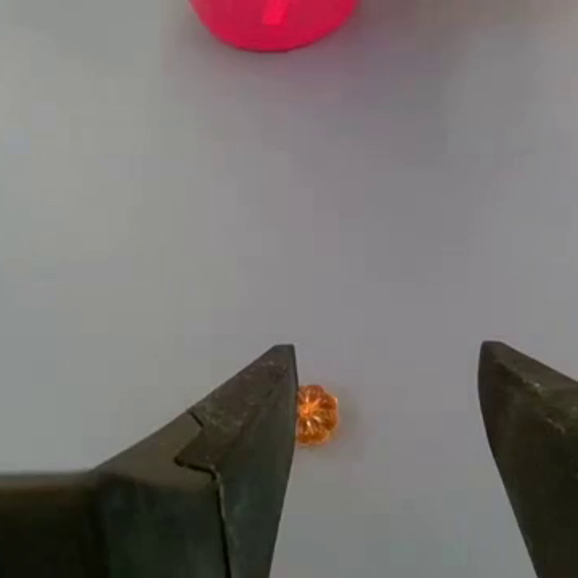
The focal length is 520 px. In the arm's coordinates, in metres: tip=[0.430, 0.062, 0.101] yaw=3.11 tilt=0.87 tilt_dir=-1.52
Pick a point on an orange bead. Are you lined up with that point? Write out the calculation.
Orange bead: at (315, 402)
Going straight down, the gripper lands at: (383, 465)
Error right in the picture: about -0.026 m
Error up in the picture: about 0.022 m
Picture right, in the arm's axes = (cos(yaw), sin(yaw)) = (cos(3.11), sin(3.11)) = (-1.000, 0.032)
Picture up, in the arm's axes = (-sin(yaw), cos(yaw)) = (-0.032, -1.000)
Move = error right * picture right + error up * picture up = -0.026 * (-1.000, 0.032) + 0.022 * (-0.032, -1.000) = (0.025, -0.023) m
Target = tip + move = (0.430, 0.062) + (0.025, -0.023) = (0.455, 0.039) m
Length of the move = sqrt(0.025^2 + (-0.023)^2) = 0.034 m
Lined up (within 0.02 m)? 0.034 >= 0.02, so no
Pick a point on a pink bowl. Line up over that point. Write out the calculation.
Pink bowl: at (262, 24)
Going straight down, the gripper lands at: (383, 465)
Error right in the picture: about -0.056 m
Error up in the picture: about 0.220 m
Picture right, in the arm's axes = (cos(yaw), sin(yaw)) = (cos(3.11), sin(3.11)) = (-1.000, 0.032)
Picture up, in the arm's axes = (-sin(yaw), cos(yaw)) = (-0.032, -1.000)
Move = error right * picture right + error up * picture up = -0.056 * (-1.000, 0.032) + 0.220 * (-0.032, -1.000) = (0.049, -0.222) m
Target = tip + move = (0.430, 0.062) + (0.049, -0.222) = (0.479, -0.160) m
Length of the move = sqrt(0.049^2 + (-0.222)^2) = 0.227 m
Lined up to begin with (within 0.02 m)? 0.227 >= 0.02, so no
